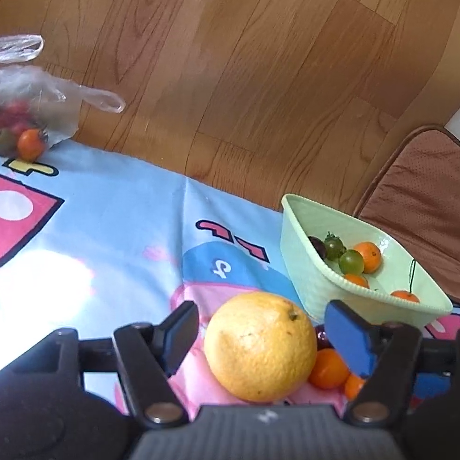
Input: In this image, is the large yellow-orange citrus narrower than 82 millimeters?
Output: yes
Input: At what distance from the camera does the brown cushion appear? Measure in mm.
Output: 585 millimeters.
Input: Compute the norm of the vector from the large yellow-orange citrus at (260, 346) to the brown cushion at (435, 209). Measure in mm.
Output: Somewhere around 524 millimeters.
Input: From the camera, how far is the large yellow-orange citrus? Measure in mm.
Output: About 173 millimeters.
